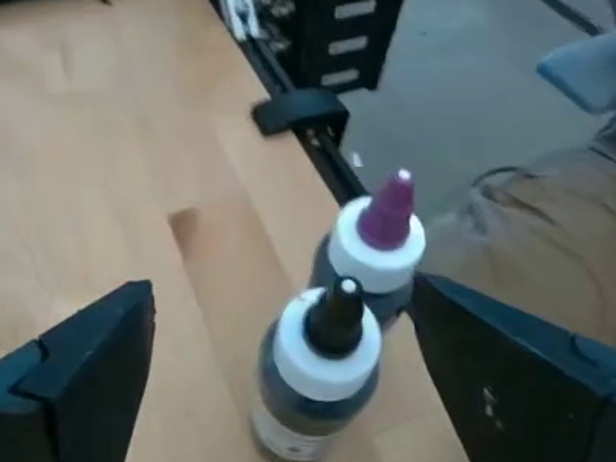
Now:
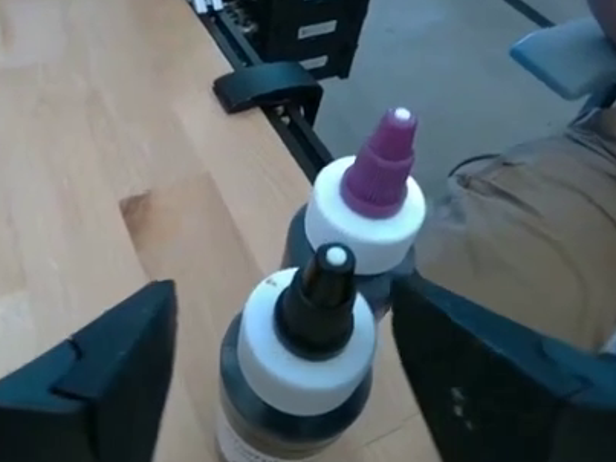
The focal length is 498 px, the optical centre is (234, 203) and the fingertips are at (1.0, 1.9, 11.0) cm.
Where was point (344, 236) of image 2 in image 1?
[360, 263]
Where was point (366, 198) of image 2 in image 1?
[376, 235]
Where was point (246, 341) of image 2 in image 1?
[280, 343]
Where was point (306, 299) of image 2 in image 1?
[327, 314]
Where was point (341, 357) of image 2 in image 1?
[353, 357]
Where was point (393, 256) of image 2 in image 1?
[399, 279]
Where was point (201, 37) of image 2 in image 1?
[239, 64]
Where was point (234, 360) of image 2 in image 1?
[270, 357]
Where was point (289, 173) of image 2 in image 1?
[318, 193]
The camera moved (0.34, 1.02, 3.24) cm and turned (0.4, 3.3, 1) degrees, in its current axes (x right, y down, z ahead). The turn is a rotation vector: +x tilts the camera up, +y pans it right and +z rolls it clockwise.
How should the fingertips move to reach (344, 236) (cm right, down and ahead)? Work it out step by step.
Match in image 1: (360, 263)
Lens distortion: small
Corrected for the turn = (360, 263) rotated by (-0.4, -3.3, -1) degrees = (331, 264)
Parallax in y = 264 − 236 = 28 px
Pixels from centre = 264 − 203 = 61 px
Depth = (focal length × move down − pixels from centre × move ahead) ÷ parallax = (498 × 1.02 − 61 × 3.24) ÷ 28 = (507.96 − 197.64) ÷ 28 = 310.32 ÷ 28 = 11.1 cm
Right of the camera = (x − centre x) × depth ÷ focal length = (344 − 234) × 11.1 ÷ 498 = 2.5 cm
Down from the camera = (y − centre y) × depth ÷ focal length = (236 − 203) × 11.1 ÷ 498 = 0.7 cm
From the fingertips = (right, down, depth) − fingertips = (2.5, 0.7, 11.1) − (1.0, 1.9, 11.0) = (1.5, -1.2, 0.1) cm
Between the fingers? maybe
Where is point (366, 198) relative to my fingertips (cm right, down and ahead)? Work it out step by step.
Match in image 1: (376, 235)
Lens distortion: small
Corrected for the turn = (376, 235) rotated by (-0.4, -3.3, -1) degrees = (346, 236)
Parallax in y = 236 − 198 = 38 px
Pixels from centre = 236 − 203 = 33 px
Depth = (focal length × move down − pixels from centre × move ahead) ÷ parallax = (498 × 1.02 − 33 × 3.24) ÷ 38 = (507.96 − 106.92) ÷ 38 = 401.04 ÷ 38 = 10.6 cm
Right of the camera = (x − centre x) × depth ÷ focal length = (366 − 234) × 10.6 ÷ 498 = 2.8 cm
Down from the camera = (y − centre y) × depth ÷ focal length = (198 − 203) × 10.6 ÷ 498 = -0.1 cm
From the fingertips = (right, down, depth) − fingertips = (2.8, -0.1, 10.6) − (1.0, 1.9, 11.0) = (1.8, -2.0, -0.4) cm
Between the fingers? no
